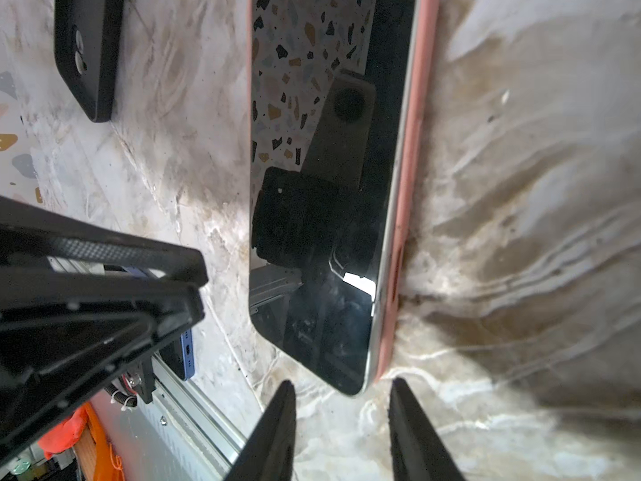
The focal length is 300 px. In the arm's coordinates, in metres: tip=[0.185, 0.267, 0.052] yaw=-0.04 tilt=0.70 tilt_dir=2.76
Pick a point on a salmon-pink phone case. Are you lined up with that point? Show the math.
Salmon-pink phone case: at (425, 16)
Going straight down, the gripper lands at: (379, 355)
Error right in the picture ≈ 0.009 m
Error up in the picture ≈ 0.105 m
Picture right, in the arm's axes = (cos(yaw), sin(yaw)) = (cos(-0.04), sin(-0.04)) = (0.999, -0.040)
Picture up, in the arm's axes = (-sin(yaw), cos(yaw)) = (0.040, 0.999)
Move = error right × picture right + error up × picture up = 0.009 × (0.999, -0.040) + 0.105 × (0.040, 0.999) = (0.013, 0.105) m
Goal = tip + move = (0.185, 0.267) + (0.013, 0.105) = (0.198, 0.372) m
Distance to move = √(0.013² + 0.105²) = 0.106 m
Lined up (within 0.02 m)? 0.106 ≥ 0.02, so no
